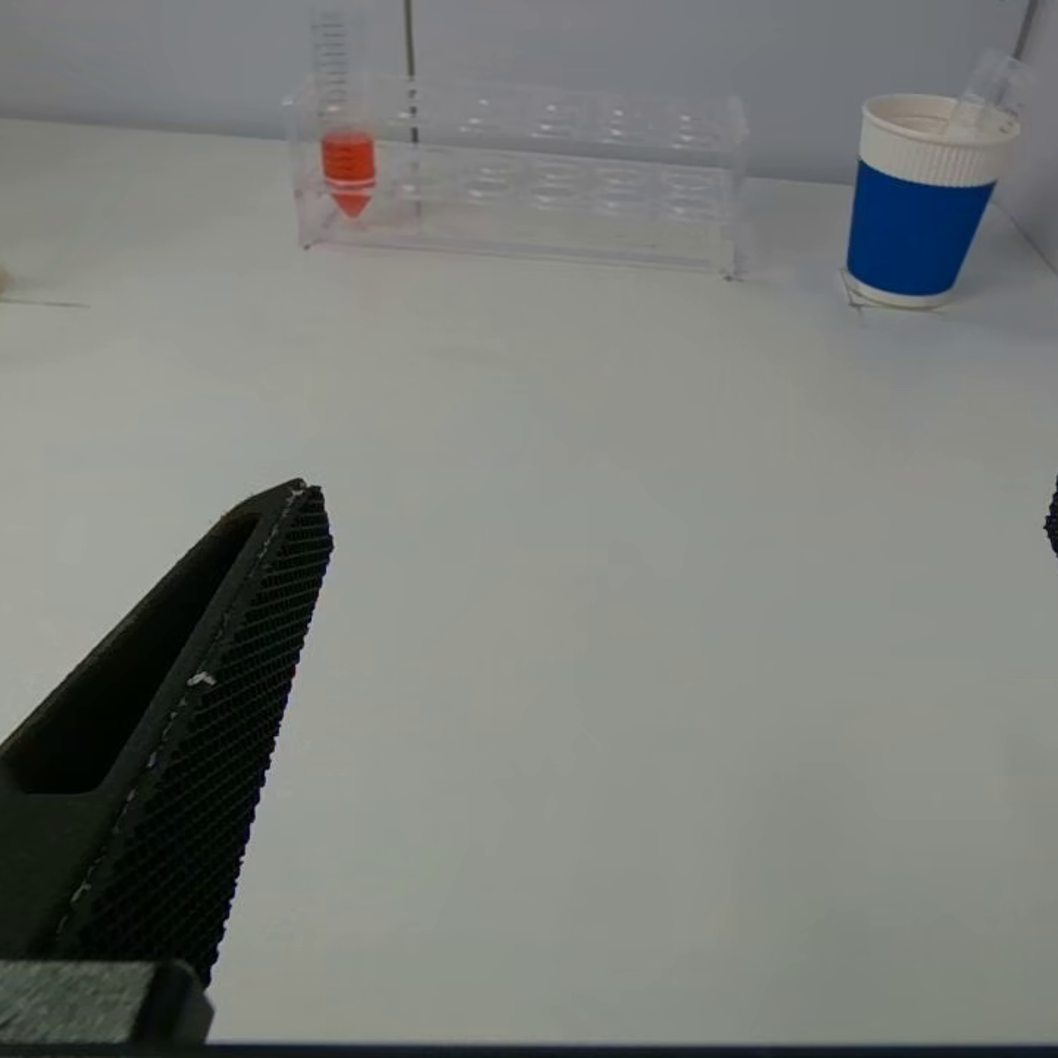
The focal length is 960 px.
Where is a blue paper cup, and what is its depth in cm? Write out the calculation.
Pixel: (925, 171)
Edge pixels: (920, 307), (943, 97)
Apparent span = sqrt((943 - 920)^2 + (307 - 97)^2) = 211 px
True span: about 11.0 cm
Distance from the camera = focal length * true span / apparent span = 960 * 11.0 / 211 = 50.0 cm
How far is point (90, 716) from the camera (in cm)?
8.9
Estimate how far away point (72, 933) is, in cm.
6.8
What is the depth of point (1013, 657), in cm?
30.7
